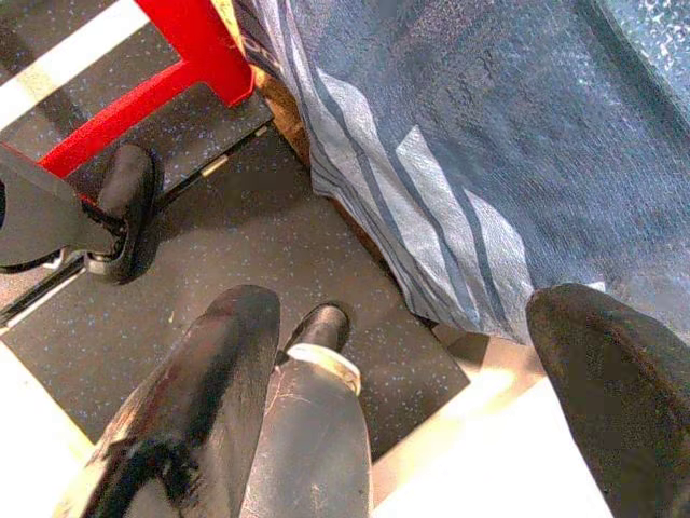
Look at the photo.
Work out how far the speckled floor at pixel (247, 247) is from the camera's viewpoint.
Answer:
62.4 cm
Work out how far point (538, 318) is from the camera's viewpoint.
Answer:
10.0 cm
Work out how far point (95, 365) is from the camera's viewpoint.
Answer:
62.6 cm
